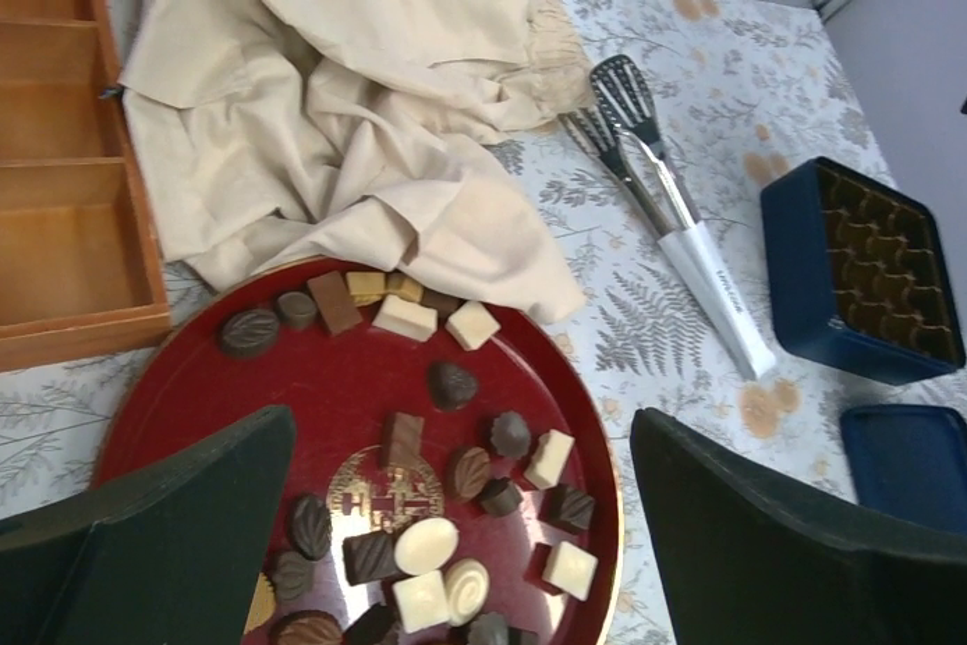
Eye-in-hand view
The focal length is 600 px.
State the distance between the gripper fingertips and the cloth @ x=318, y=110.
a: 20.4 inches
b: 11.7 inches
b
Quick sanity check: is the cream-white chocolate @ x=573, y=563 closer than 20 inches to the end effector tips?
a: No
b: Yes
b
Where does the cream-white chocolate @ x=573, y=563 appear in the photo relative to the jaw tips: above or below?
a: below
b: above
a
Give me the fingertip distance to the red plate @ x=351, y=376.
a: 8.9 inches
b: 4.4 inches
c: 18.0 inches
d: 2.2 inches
a
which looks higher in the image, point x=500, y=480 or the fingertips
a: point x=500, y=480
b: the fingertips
b
